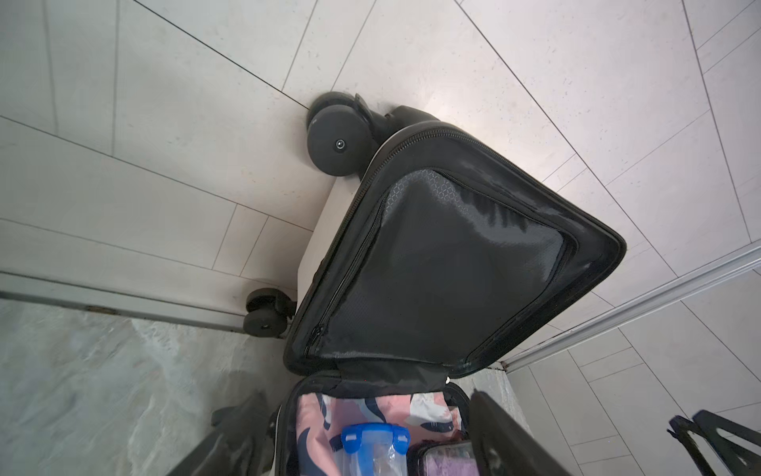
how far is the wheel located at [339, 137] from the camera along each axis (x right, y up, z forward)? give three numbers in centimetres. -2.6, 9.4, 23.5
